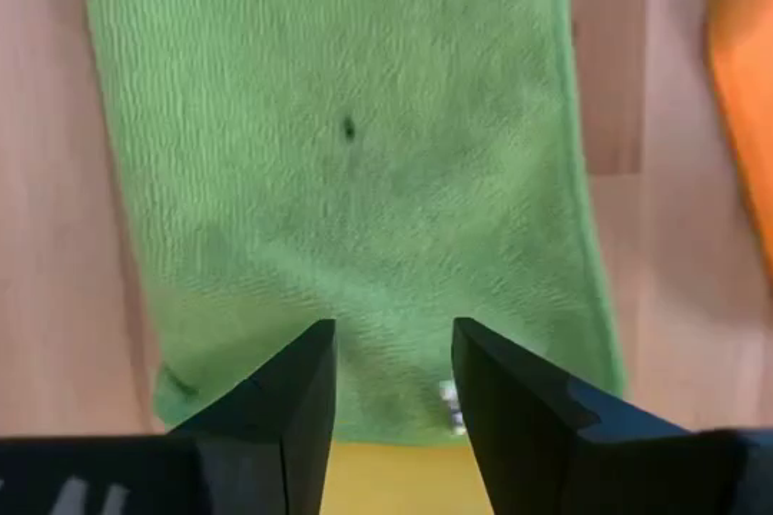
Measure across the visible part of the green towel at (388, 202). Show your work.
Real size ~ 15.0 cm
Endpoints: (133, 241), (583, 174)
Size in the image = sqrt((583 - 133)**2 + (241 - 174)**2) = 455 px
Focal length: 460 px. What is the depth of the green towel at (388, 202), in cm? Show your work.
Distance from the camera = focal length * real size / size in the image = 460 * 15.0 / 455 = 15.2 cm
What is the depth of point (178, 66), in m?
0.148
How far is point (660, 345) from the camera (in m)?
0.160
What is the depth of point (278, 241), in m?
0.148
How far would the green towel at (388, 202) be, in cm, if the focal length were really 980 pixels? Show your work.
Distance from the camera = focal length * real size / size in the image = 980 * 15.0 / 455 = 32.3 cm
